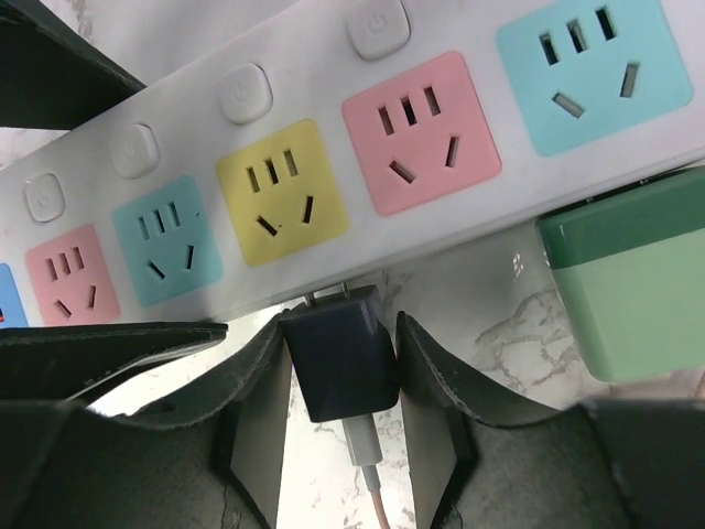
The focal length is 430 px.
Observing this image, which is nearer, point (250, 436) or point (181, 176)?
point (250, 436)

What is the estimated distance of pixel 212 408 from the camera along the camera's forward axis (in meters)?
0.073

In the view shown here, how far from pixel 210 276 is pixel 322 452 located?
91 mm

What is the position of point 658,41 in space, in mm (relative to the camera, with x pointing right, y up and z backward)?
(70, 51, -97)

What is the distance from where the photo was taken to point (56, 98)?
134mm

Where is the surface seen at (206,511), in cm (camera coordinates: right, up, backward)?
(-2.1, -3.6, -6.3)

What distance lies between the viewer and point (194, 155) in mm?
127

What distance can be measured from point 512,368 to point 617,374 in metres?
0.046

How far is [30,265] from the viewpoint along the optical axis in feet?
0.489

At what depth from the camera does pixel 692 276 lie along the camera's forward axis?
9.9 cm

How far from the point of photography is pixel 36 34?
11.2cm

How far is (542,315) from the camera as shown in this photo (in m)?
0.144

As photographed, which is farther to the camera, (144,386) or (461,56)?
(144,386)

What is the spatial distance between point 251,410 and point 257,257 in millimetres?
53

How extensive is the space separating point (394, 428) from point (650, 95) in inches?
5.20

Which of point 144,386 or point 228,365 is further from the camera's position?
point 144,386

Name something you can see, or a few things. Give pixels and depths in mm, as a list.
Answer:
- green block (627, 281): 102 mm
- dark plug (338, 352): 124 mm

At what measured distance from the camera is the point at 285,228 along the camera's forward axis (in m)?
0.120
